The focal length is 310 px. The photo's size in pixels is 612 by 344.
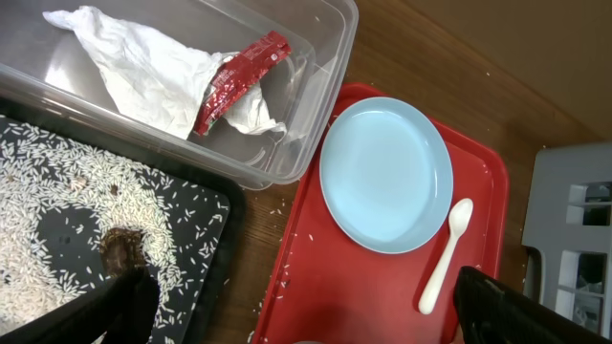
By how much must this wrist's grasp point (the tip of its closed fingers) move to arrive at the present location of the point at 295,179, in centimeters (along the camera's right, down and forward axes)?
(-0.8, -2.9, 14.8)

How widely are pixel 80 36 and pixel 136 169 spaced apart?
127 mm

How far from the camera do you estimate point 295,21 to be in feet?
1.115

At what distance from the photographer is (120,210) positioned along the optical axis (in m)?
0.280

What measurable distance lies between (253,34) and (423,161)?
0.844 ft

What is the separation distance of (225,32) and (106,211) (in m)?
0.219

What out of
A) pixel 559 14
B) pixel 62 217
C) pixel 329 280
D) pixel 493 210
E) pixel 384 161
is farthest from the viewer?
pixel 559 14

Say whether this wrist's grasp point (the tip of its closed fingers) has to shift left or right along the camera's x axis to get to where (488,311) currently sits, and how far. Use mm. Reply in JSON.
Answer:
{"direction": "right", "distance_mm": 47}

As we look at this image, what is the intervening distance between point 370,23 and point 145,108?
0.301 meters

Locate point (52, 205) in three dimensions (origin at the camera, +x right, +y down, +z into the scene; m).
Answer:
(-0.218, 0.028, 0.263)

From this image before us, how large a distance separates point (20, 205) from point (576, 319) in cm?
59.6

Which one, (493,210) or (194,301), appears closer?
(194,301)

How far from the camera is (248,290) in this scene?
1.023 feet

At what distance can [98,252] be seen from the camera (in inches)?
10.61

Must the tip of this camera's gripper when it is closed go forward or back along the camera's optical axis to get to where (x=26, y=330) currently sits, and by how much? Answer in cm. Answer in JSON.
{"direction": "back", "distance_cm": 3.7}

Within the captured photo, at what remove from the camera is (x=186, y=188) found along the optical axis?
30.3cm

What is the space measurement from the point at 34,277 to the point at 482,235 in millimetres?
497

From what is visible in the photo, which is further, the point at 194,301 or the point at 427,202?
the point at 427,202

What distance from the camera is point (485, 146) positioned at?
17.07 inches

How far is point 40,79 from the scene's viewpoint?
27.5cm

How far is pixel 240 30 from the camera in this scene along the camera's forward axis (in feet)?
1.136

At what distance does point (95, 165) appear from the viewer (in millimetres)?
278

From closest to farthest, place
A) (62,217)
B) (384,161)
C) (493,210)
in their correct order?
(62,217)
(384,161)
(493,210)

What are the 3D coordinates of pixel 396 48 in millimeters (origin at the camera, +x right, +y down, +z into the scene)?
(123, -171, 422)

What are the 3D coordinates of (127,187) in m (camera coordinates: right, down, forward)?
(-0.165, 0.013, 0.285)

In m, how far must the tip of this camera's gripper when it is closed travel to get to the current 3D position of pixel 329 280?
0.260
